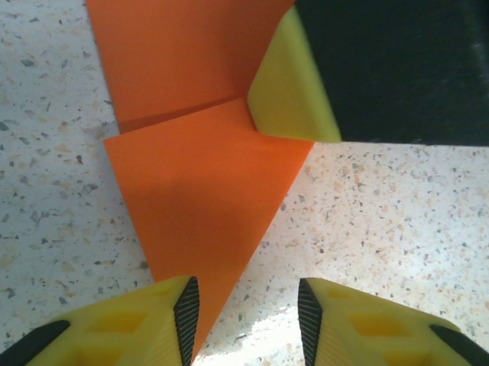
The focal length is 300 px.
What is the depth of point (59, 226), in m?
0.111
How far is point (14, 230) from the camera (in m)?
0.107
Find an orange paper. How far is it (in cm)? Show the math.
Location: (204, 181)
Opposite edges: (111, 164), (256, 245)
Span in pixels = sqrt((256 - 111)^2 + (245 - 164)^2) = 166 px
Physical span: about 6.7 cm
Depth = focal length * physical span / span in pixels = 300 * 6.7 / 166 = 12.1 cm
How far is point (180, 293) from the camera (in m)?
0.077
